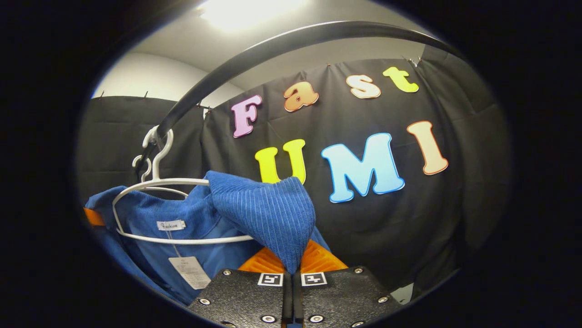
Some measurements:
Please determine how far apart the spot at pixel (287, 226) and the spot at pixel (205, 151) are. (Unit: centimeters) Around 121 centimeters, point to point.
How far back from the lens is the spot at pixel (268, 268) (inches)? 3 inches, roughly.
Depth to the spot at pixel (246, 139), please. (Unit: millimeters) Roughly 1013 millimeters from the viewpoint.
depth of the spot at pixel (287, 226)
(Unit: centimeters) I'd estimate 10 centimeters.
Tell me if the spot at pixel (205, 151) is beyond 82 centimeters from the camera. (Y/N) Y.
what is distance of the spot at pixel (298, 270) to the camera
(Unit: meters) The spot at pixel (298, 270) sits about 0.08 meters away.
